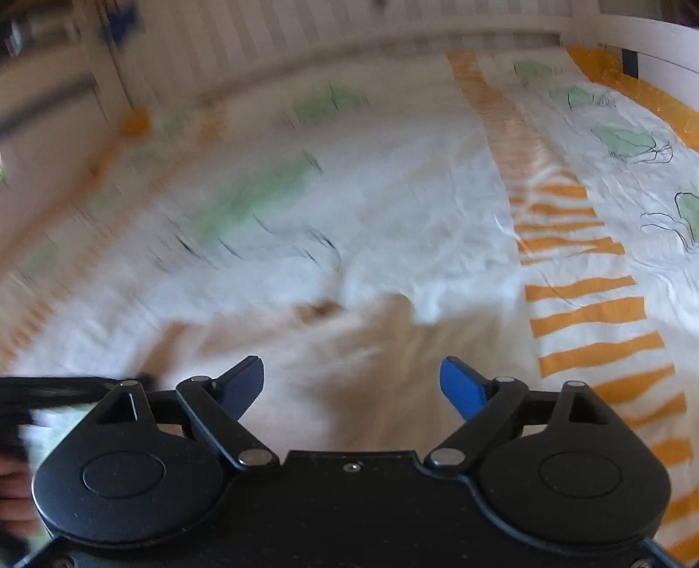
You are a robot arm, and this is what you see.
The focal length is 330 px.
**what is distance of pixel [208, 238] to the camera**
around 411 mm

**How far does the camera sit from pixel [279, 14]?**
around 812 mm

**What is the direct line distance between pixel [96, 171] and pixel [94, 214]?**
around 334 mm

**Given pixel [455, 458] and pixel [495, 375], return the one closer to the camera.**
pixel [455, 458]

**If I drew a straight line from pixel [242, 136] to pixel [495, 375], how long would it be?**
around 855 mm

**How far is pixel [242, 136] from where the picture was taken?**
around 784 mm

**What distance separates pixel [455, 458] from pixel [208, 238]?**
around 428 mm

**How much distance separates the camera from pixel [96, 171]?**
around 807 mm

